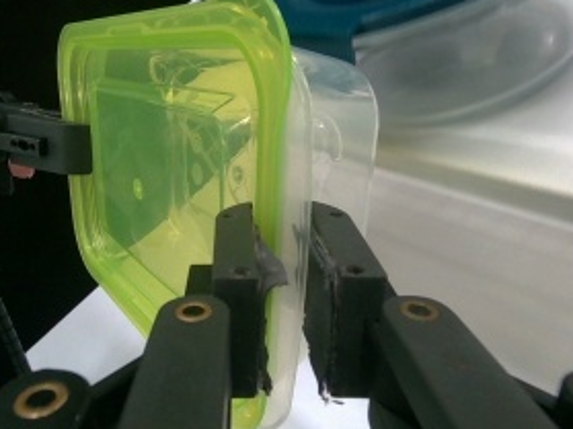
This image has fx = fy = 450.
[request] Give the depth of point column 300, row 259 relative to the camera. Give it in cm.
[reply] 9.8
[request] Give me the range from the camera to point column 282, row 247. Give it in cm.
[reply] 9.8
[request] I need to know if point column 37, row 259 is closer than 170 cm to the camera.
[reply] Yes.
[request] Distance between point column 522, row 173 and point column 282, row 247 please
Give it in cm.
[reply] 37.4
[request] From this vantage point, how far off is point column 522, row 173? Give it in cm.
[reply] 40.8
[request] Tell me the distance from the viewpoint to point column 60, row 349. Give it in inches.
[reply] 20.3
